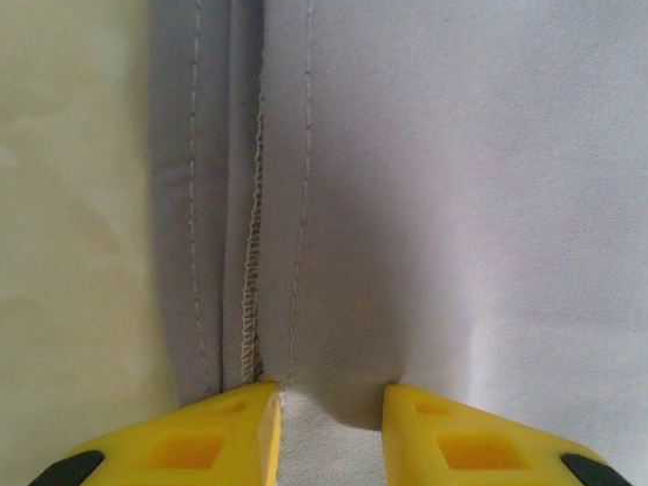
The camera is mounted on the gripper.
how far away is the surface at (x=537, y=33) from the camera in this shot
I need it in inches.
3.7in
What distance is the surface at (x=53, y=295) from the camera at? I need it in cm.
7.3cm
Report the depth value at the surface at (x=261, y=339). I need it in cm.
8.7cm
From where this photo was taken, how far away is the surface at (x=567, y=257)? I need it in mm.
114mm
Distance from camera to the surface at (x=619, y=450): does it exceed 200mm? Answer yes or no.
no
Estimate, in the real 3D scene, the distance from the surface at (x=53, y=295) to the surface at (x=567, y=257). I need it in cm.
11.2cm
